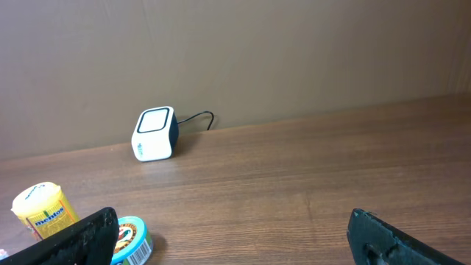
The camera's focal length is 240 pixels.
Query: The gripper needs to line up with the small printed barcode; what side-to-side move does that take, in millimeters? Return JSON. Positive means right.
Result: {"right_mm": -114}
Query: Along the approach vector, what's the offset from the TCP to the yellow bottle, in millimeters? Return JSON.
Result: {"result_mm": 170}
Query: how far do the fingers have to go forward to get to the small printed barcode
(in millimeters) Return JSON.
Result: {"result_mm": 132}
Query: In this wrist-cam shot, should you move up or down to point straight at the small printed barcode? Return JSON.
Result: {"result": "down"}
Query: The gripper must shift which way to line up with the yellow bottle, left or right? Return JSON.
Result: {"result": "left"}
